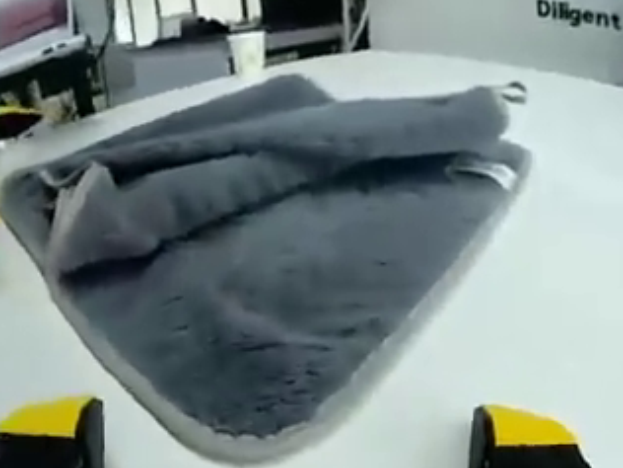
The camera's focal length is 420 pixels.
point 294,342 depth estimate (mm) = 157
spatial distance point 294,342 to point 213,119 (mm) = 301
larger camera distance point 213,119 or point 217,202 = point 213,119
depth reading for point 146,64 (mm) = 2532
